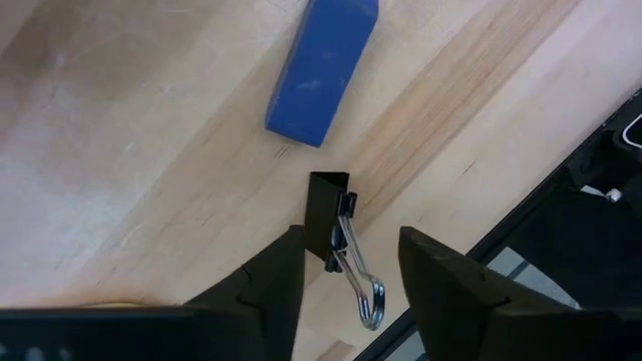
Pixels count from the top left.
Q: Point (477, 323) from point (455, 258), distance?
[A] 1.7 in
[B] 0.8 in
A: B
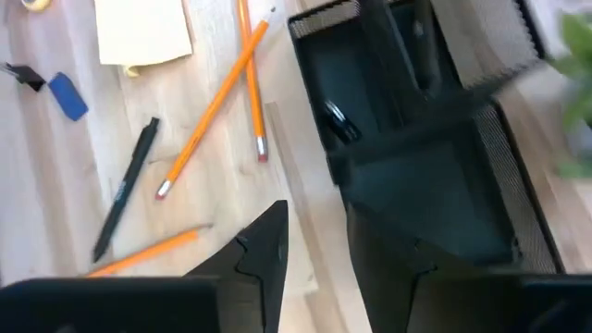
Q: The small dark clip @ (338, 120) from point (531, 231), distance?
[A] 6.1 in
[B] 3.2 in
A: A
